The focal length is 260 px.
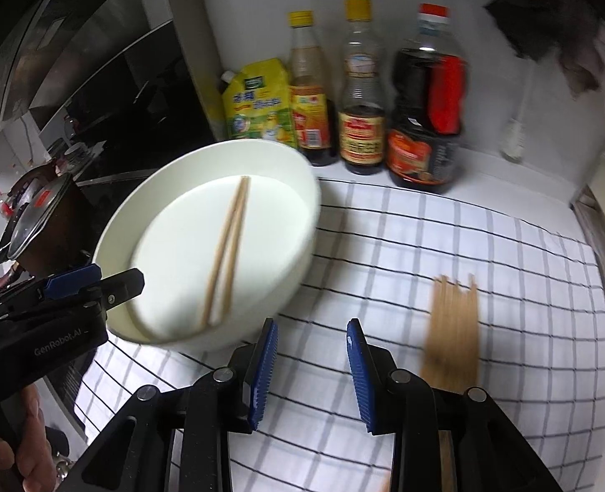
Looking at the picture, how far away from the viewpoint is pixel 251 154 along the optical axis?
13.32 inches

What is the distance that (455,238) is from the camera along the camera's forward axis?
0.872 feet

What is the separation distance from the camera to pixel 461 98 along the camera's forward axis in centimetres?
20.3

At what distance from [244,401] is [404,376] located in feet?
0.171

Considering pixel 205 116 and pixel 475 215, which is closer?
pixel 475 215

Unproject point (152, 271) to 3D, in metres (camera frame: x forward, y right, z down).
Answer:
(0.286, -0.191, 0.029)

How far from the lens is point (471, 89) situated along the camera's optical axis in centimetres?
25.7

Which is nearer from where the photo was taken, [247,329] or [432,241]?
[247,329]

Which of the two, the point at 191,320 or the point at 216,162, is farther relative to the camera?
the point at 216,162

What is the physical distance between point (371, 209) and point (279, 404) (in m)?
0.244

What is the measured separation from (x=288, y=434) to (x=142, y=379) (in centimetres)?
17.8

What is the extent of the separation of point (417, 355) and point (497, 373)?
0.093 m

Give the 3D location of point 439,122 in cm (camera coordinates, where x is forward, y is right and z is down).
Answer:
(24.1, 15.5, -14.6)

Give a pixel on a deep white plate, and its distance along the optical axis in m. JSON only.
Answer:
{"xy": [285, 285], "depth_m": 0.203}

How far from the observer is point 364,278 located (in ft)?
0.860

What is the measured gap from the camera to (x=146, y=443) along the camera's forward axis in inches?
1.70

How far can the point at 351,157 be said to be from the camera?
0.349m

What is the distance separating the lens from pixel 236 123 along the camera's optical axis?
410mm
